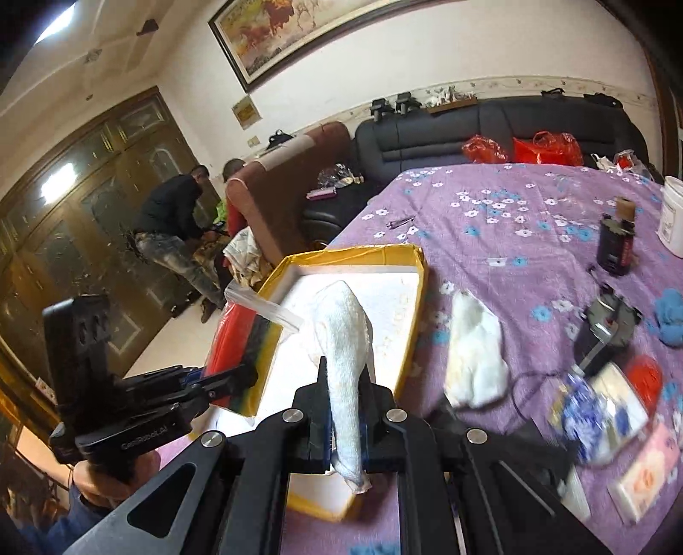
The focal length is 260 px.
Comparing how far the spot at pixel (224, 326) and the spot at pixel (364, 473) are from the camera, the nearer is the spot at pixel (364, 473).
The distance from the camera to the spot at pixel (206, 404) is 14 cm.
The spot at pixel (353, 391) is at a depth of 9 cm.
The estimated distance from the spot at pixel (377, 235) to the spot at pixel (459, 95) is 126 cm.
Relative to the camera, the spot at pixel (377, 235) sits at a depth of 47 cm.
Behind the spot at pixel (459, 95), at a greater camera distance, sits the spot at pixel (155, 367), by 98 cm.
